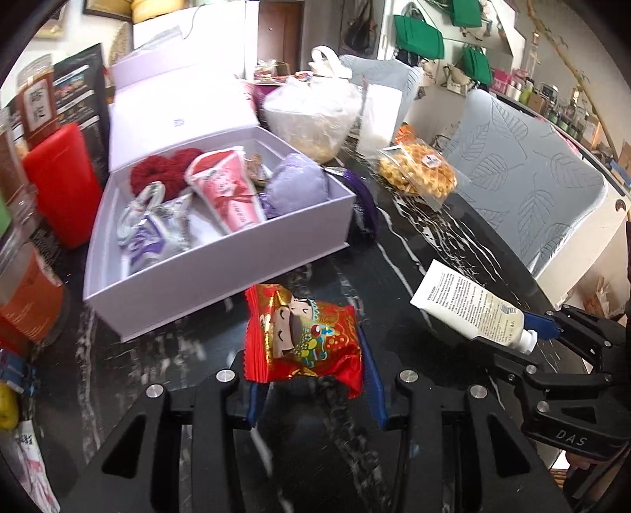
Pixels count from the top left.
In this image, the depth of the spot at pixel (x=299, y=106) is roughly 0.274 metres.
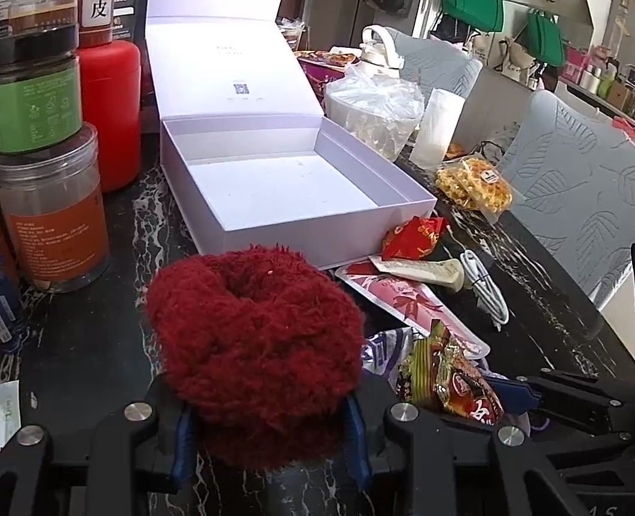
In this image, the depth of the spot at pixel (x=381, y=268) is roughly 0.311 metres.
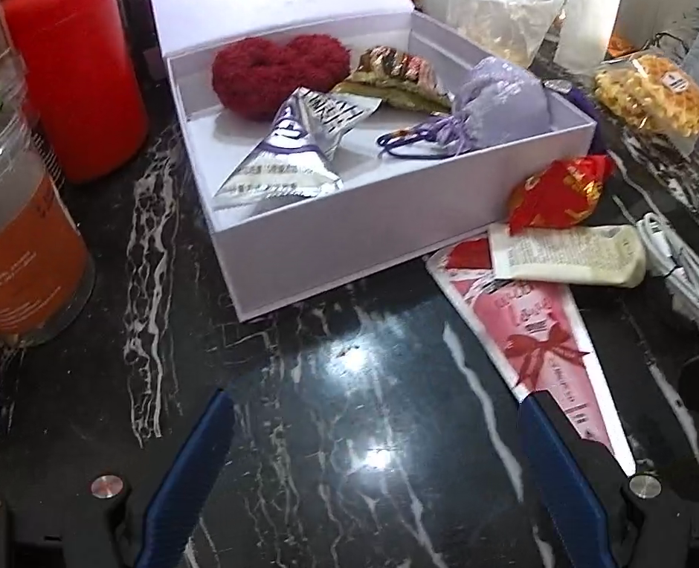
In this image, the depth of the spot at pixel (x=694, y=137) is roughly 0.284 metres.
